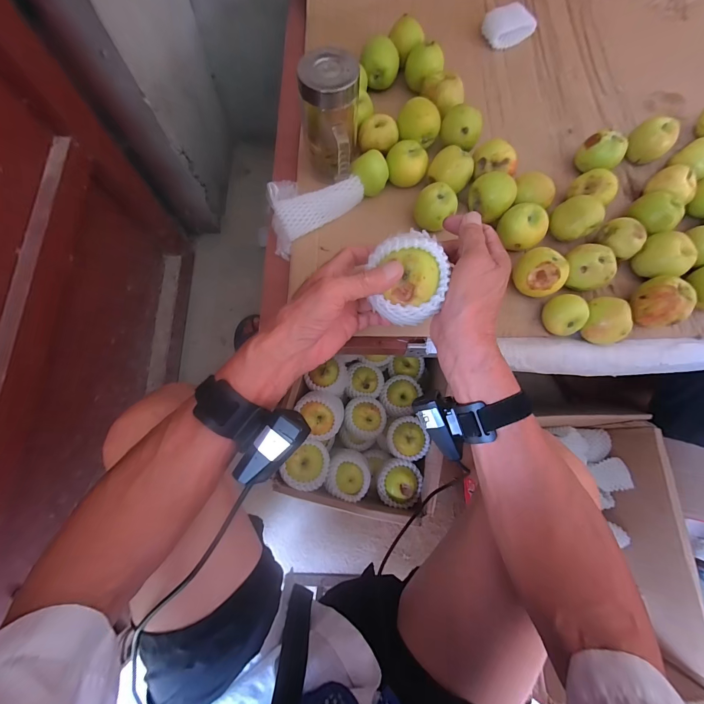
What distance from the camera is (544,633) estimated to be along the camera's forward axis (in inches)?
10.20

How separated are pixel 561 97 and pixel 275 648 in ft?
3.02

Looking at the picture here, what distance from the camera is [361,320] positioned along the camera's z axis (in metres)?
0.35

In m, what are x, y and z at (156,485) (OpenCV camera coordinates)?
(-0.149, 0.102, 0.246)

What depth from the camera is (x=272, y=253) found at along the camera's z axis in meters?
0.45

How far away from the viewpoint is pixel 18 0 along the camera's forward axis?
446 mm

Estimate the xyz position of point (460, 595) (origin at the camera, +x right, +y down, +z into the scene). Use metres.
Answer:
(0.117, 0.262, 0.347)

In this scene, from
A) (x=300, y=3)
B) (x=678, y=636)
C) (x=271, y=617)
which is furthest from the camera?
(x=300, y=3)

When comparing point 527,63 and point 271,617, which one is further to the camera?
point 527,63

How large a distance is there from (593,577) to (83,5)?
886mm

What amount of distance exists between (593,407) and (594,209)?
0.48 metres

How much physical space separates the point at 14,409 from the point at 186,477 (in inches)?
13.72

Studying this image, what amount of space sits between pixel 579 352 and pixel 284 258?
41.2 cm

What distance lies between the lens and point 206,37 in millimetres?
759

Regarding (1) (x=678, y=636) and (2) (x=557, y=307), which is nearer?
(2) (x=557, y=307)

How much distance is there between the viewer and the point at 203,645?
321 mm

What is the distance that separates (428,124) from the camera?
46.0 cm

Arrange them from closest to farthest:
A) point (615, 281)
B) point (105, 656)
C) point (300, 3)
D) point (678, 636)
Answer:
1. point (105, 656)
2. point (615, 281)
3. point (678, 636)
4. point (300, 3)

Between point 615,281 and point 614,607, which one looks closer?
point 614,607

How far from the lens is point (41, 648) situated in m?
0.20

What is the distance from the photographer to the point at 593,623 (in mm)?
234

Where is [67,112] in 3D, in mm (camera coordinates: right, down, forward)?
(-444, -375, 504)

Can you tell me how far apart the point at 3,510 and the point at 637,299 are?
2.725 feet
